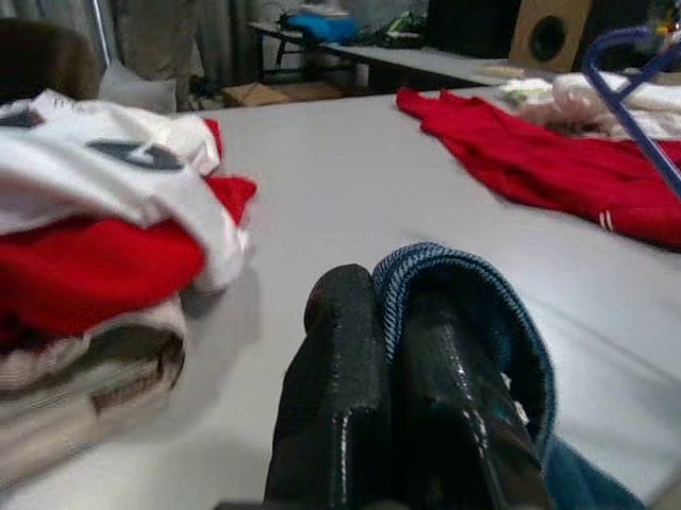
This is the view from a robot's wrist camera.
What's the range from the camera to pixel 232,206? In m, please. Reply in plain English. 0.355 meters or so.
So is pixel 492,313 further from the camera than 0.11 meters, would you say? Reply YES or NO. NO
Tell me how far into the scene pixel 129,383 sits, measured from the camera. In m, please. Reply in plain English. Estimated at 0.208 meters.
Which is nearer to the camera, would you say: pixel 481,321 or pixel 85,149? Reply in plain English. Pixel 481,321 is the nearer one.
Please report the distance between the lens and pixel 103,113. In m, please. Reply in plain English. Close to 0.323 meters.
